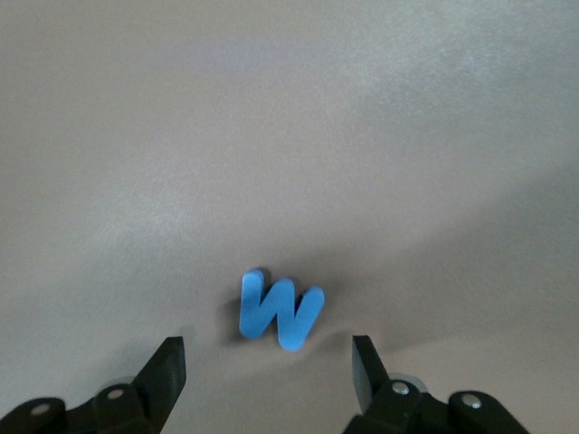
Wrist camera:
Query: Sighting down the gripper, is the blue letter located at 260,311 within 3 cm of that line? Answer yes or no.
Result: yes
